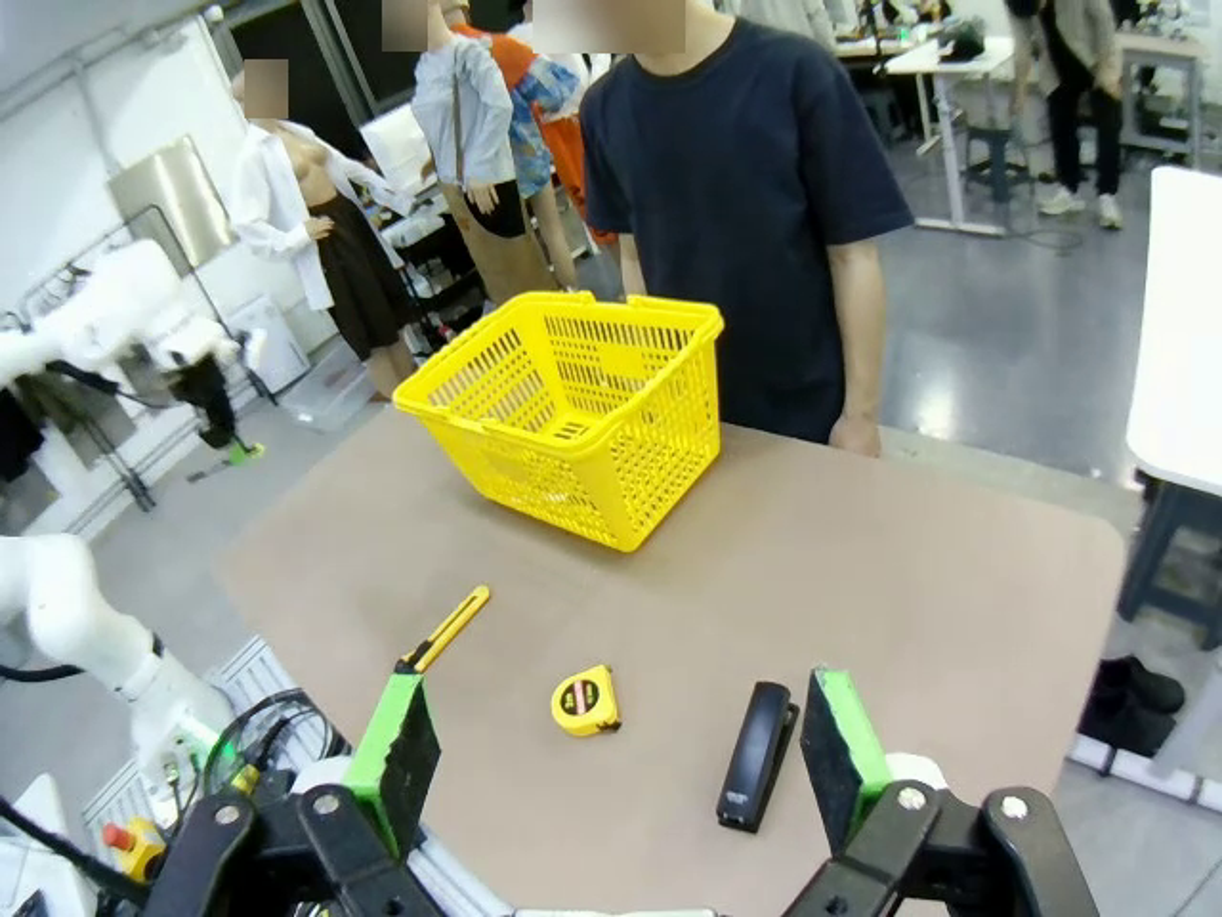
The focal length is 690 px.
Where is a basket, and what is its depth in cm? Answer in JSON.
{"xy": [569, 402], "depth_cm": 99.6}
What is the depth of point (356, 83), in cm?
282.0
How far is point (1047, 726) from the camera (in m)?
0.460
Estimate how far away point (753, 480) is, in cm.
79.3
